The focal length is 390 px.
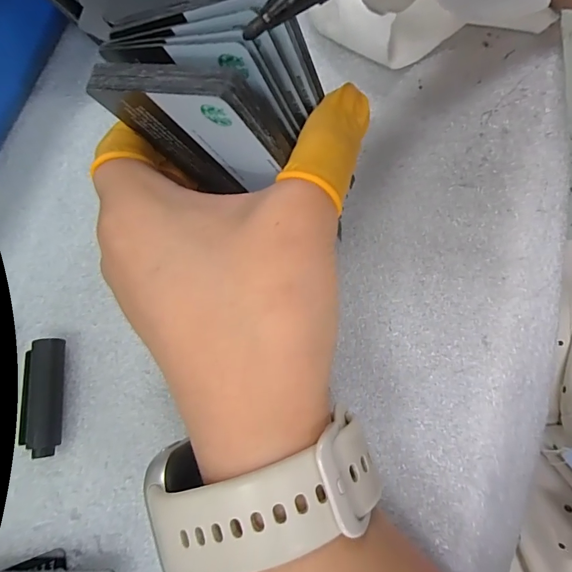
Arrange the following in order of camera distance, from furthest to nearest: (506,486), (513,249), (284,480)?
(513,249) → (506,486) → (284,480)

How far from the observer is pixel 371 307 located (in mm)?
167

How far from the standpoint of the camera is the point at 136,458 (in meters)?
0.154

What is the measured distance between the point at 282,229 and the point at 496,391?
0.376 feet

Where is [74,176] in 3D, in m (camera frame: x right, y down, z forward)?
(-0.103, -0.054, 0.193)

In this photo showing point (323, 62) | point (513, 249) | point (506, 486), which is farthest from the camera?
point (323, 62)

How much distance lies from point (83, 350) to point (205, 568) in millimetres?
111

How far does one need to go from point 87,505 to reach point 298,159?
0.149 m

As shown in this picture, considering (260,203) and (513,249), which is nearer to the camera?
(260,203)

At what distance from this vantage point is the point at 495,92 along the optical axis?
0.191 meters

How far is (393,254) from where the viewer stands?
17.4 centimetres

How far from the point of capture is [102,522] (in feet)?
0.488

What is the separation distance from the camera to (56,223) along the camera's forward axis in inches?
7.35

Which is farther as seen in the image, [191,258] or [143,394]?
[143,394]

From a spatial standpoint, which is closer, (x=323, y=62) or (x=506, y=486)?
(x=506, y=486)

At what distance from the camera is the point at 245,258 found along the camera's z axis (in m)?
0.099

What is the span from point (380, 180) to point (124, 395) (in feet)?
0.480

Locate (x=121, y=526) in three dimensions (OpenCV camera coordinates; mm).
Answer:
(-62, 90, 148)

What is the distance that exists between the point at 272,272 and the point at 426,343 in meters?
0.092

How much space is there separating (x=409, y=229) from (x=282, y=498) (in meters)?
0.127

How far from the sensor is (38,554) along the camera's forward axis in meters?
0.147

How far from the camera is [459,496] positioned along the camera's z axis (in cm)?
14.6

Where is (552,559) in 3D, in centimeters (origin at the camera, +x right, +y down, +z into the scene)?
(16.4, 16.8, 24.2)
